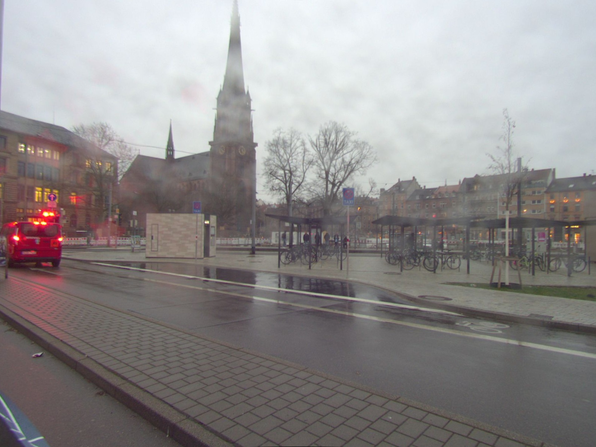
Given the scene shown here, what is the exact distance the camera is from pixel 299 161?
69.0m

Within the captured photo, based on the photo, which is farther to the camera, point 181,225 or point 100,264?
point 181,225

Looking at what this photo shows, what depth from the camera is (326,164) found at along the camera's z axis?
62098 mm

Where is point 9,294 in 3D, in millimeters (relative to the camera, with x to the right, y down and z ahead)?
(-6326, 1523, 8201)

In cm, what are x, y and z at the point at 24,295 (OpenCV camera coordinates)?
(-587, 151, 801)

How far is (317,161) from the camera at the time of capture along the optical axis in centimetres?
6239

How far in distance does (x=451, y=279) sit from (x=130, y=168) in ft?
204

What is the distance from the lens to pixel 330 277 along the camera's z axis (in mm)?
13972

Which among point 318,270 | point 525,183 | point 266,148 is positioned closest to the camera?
point 525,183

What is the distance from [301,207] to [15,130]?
56.7 m

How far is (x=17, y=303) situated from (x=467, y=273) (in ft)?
54.5

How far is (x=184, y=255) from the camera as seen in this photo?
2332 cm

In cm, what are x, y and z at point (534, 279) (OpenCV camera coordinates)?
(981, 224, 1533)

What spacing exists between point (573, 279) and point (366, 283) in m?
9.80

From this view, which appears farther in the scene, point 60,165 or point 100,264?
point 60,165

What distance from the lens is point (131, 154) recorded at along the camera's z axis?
68.2 meters

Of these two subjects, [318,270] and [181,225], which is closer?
[318,270]

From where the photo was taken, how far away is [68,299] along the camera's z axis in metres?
7.62

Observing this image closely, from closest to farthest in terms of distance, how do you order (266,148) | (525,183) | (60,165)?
(525,183) < (266,148) < (60,165)

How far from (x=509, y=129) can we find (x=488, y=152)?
990mm

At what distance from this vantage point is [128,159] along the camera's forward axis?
64.4 metres

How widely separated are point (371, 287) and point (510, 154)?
6.58 m

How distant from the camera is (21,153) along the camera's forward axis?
7086cm
